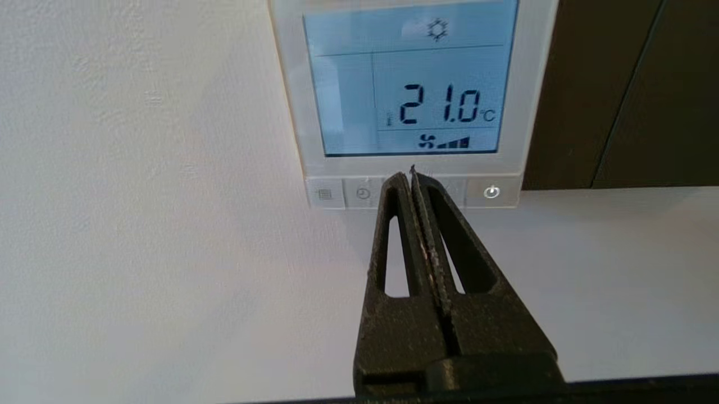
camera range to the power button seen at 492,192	14.2cm.
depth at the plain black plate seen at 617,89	12.1cm.
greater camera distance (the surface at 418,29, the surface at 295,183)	The surface at 295,183.
